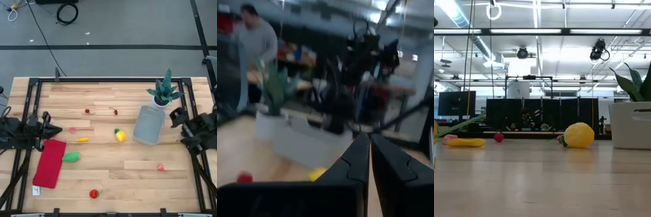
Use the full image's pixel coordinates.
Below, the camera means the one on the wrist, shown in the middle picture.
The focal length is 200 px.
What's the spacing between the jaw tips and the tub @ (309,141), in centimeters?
41.0
